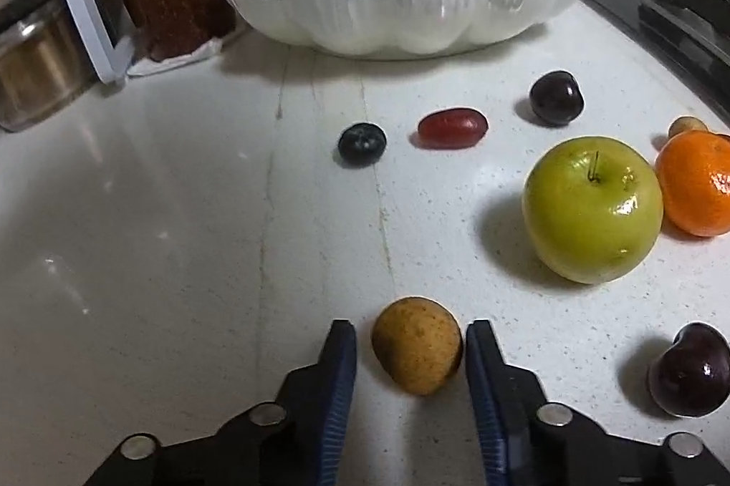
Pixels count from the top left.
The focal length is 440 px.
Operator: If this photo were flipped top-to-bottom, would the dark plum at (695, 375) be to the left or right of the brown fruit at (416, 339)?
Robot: right
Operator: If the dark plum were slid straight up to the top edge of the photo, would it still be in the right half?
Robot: yes
